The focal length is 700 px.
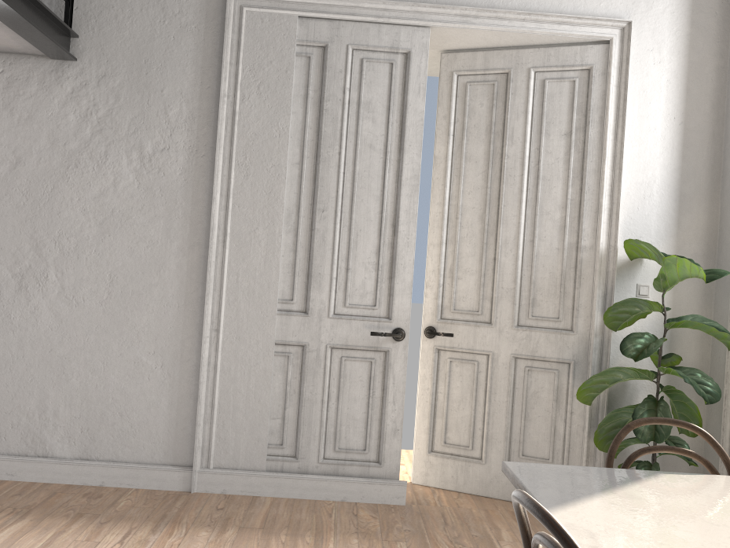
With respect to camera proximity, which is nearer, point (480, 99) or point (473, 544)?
point (473, 544)

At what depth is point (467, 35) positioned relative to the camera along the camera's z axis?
14.0 feet

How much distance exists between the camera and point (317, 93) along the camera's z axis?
413 centimetres

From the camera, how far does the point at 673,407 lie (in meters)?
3.95

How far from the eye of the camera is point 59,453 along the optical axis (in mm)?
4038

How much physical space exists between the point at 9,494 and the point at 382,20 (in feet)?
11.1

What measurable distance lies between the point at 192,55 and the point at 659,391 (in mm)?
3243

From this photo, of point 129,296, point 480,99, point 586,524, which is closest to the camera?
point 586,524

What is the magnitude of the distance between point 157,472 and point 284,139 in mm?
2070

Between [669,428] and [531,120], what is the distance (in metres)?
1.98

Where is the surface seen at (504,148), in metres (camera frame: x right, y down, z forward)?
(0.87, -0.78, 4.36)

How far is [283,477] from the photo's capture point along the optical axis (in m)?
4.04

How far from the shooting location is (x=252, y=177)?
13.4ft

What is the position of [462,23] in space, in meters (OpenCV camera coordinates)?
(0.57, -1.48, 4.11)

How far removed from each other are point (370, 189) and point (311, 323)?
869 mm

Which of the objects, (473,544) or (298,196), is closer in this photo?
(473,544)

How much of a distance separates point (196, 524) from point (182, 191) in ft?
6.04

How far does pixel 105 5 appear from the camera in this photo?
4.06 meters

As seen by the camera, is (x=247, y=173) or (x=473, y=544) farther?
(x=247, y=173)

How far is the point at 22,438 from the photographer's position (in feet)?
13.2

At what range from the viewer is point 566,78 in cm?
425

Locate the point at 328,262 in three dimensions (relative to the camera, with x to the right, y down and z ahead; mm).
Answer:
(-218, -70, 4107)

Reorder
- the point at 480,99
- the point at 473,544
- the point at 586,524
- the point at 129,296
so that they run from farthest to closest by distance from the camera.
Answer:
the point at 480,99 > the point at 129,296 > the point at 473,544 > the point at 586,524
